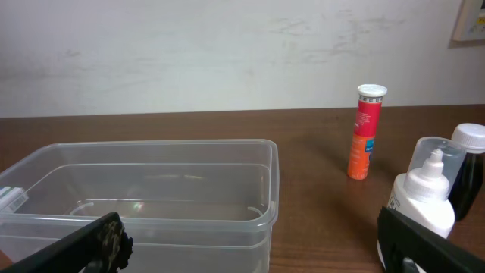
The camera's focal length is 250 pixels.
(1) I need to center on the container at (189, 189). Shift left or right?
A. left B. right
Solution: A. left
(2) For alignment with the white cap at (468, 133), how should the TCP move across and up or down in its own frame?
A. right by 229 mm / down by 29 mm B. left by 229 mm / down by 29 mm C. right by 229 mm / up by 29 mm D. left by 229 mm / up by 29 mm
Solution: A. right by 229 mm / down by 29 mm
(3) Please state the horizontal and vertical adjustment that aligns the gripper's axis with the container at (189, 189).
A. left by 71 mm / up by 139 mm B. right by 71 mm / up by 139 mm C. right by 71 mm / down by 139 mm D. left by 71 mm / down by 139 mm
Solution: D. left by 71 mm / down by 139 mm
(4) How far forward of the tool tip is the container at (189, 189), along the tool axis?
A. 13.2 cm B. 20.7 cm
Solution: B. 20.7 cm
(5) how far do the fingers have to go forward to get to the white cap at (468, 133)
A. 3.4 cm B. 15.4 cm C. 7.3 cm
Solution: B. 15.4 cm
